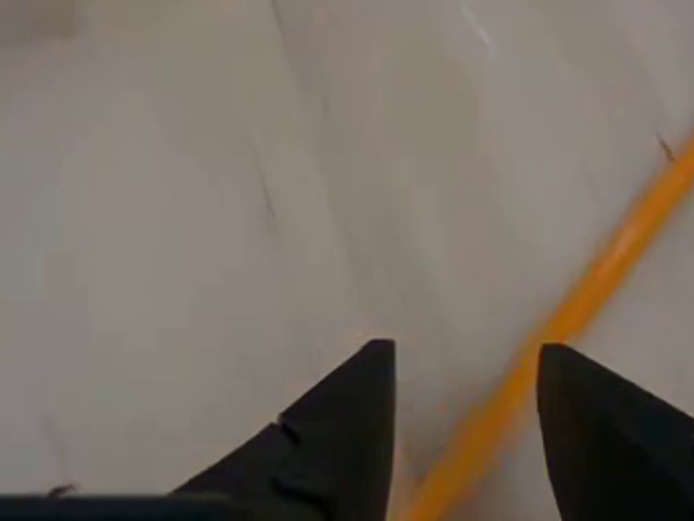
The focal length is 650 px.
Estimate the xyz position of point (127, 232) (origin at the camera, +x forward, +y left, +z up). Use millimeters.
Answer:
(147, 47, 6)

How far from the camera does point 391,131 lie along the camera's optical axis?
0.518ft

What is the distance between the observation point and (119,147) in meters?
0.15

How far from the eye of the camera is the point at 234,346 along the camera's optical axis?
139 mm

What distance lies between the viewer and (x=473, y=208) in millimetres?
152

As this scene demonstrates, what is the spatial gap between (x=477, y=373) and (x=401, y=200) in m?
0.04

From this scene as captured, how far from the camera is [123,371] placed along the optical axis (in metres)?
0.14

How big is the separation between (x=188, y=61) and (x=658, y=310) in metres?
0.13

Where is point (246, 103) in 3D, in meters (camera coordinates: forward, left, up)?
(0.159, 0.023, 0.037)

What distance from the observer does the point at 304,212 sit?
0.15m

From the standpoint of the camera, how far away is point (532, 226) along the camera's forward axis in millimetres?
151

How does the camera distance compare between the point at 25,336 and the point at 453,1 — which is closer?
the point at 25,336

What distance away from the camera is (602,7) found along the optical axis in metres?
0.17

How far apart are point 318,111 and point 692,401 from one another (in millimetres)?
110

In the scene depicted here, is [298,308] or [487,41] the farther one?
[487,41]

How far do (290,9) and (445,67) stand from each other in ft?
0.14

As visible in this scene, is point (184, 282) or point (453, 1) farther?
point (453, 1)
